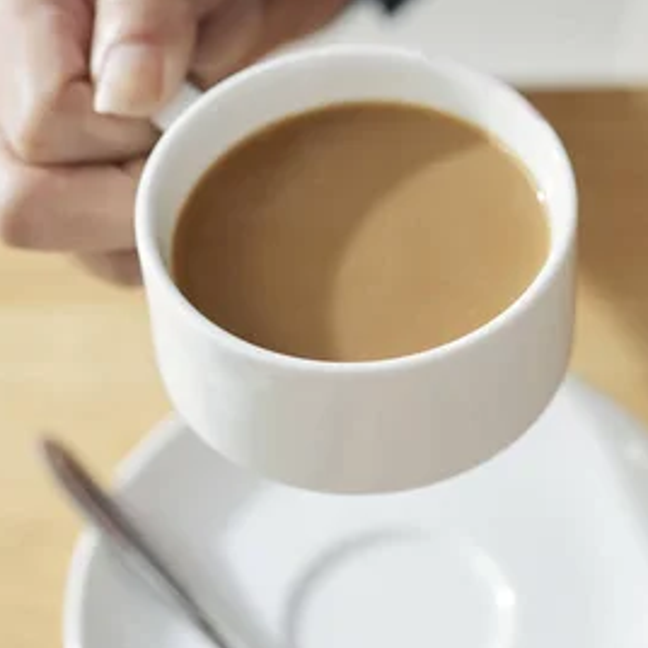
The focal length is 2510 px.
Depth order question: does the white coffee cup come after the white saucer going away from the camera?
no
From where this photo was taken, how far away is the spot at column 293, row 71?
19.6 inches
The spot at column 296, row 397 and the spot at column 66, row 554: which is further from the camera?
the spot at column 66, row 554
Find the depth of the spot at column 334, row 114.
19.9 inches
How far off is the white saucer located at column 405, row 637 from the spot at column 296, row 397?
4.1 inches
